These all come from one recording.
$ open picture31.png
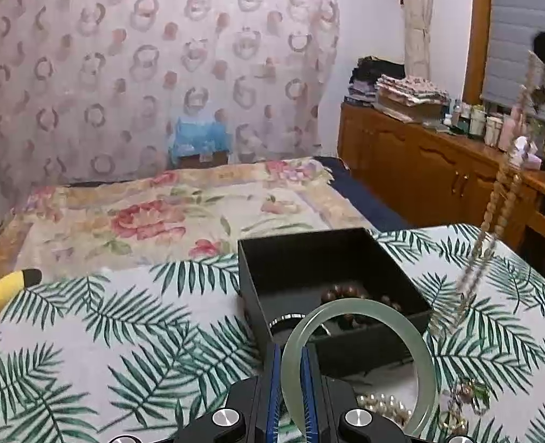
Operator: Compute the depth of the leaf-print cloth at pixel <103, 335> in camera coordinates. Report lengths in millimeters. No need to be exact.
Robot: 260 millimetres
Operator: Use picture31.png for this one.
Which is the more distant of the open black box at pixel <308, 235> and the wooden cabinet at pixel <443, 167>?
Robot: the wooden cabinet
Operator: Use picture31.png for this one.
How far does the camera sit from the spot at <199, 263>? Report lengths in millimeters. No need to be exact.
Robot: 360 millimetres
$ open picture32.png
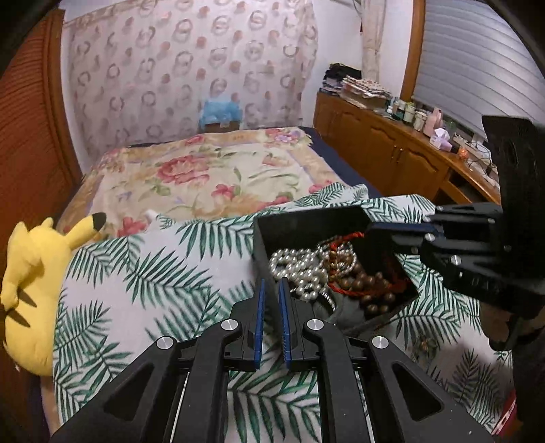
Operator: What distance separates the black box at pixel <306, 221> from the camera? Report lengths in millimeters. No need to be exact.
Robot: 222 millimetres
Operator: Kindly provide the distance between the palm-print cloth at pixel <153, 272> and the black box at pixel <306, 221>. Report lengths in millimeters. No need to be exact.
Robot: 183 millimetres
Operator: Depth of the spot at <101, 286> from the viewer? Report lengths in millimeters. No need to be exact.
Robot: 185 millimetres
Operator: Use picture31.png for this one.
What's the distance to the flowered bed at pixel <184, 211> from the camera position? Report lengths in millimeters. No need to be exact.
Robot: 1119 millimetres
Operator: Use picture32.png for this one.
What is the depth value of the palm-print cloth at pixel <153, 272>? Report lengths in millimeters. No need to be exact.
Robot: 211 millimetres
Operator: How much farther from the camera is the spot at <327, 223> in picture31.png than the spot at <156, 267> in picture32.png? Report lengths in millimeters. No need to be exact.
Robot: 840 millimetres
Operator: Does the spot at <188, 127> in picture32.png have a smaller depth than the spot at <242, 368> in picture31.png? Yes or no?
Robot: no
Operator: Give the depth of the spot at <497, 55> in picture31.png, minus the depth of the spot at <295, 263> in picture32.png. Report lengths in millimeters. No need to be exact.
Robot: 1206 millimetres
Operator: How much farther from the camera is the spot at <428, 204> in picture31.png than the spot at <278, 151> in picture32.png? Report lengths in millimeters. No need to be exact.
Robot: 482 millimetres
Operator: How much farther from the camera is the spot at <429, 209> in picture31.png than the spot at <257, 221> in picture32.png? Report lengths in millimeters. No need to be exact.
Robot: 1358 millimetres
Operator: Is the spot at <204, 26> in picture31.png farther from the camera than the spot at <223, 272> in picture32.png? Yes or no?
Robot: yes
